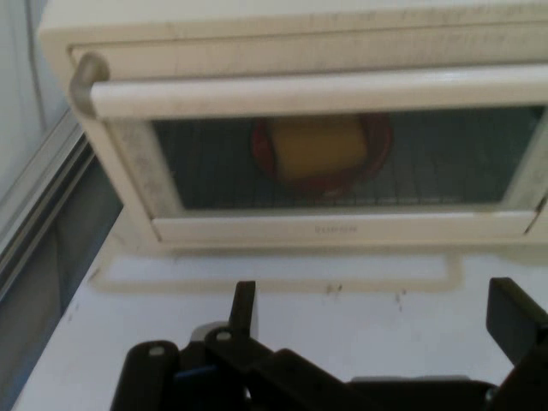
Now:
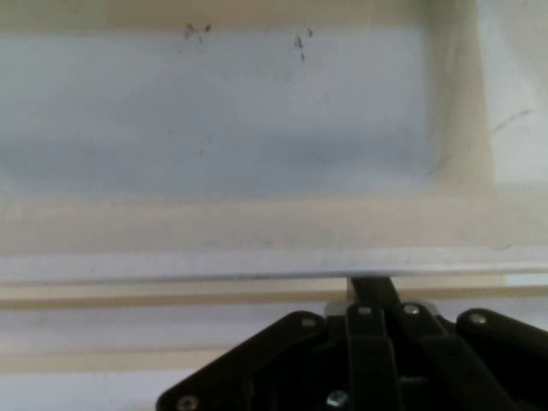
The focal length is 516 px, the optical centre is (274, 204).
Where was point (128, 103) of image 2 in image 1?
[297, 331]
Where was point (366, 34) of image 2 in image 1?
[443, 288]
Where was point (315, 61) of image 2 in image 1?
[411, 305]
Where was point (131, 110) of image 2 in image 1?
[299, 335]
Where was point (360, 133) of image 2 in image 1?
[444, 355]
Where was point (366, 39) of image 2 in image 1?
[443, 291]
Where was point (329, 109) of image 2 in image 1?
[423, 338]
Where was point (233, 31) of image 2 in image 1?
[358, 284]
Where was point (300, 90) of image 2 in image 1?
[403, 324]
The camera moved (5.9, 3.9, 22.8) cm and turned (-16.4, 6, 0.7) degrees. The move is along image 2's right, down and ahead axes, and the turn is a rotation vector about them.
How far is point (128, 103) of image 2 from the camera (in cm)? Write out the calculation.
Match in image 1: (297, 331)
Lens distortion: small
Without the rotation = (297, 331) rotated by (16.4, -6, -0.7) degrees = (243, 181)
Parallax in x = 243 - 128 = 115 px
Pixels from centre = 243 - 274 = -31 px
Depth = (focal length × move right - pixels from centre × move ahead) / parallax = (516 × 5.9 - (-31) × 22.8) / 115 = (3044.4 - (-706.8)) / 115 = 3751.2 / 115 = 32.6 cm
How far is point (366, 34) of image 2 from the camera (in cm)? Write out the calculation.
Match in image 1: (443, 288)
Lens distortion: small
Without the rotation = (443, 288) rotated by (16.4, -6, -0.7) degrees = (384, 137)
Parallax in y = 137 - 34 = 103 px
Pixels from centre = 137 - 204 = -67 px
Depth = (focal length × move down - pixels from centre × move ahead) / parallax = (516 × 3.9 - (-67) × 22.8) / 103 = (2012.4 - (-1527.6)) / 103 = 3540 / 103 = 34.4 cm
